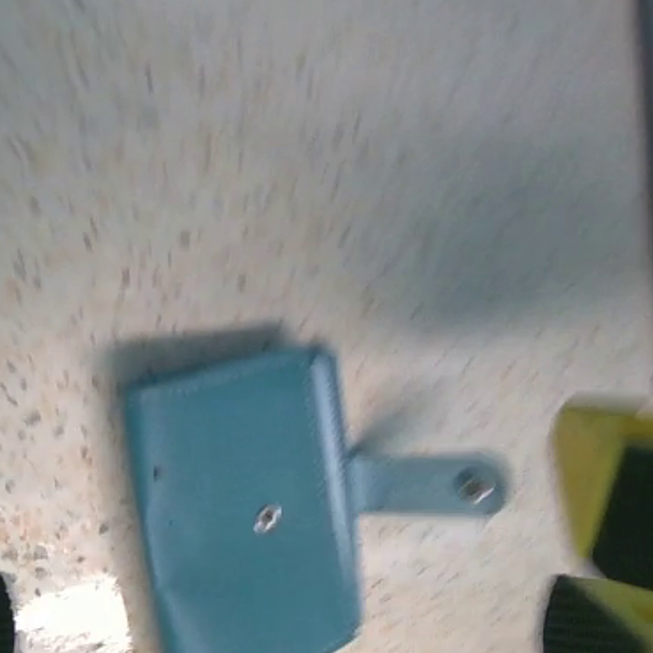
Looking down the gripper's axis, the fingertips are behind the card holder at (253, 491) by 104 mm.
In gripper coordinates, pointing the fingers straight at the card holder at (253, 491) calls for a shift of 7 mm left and 61 mm down.
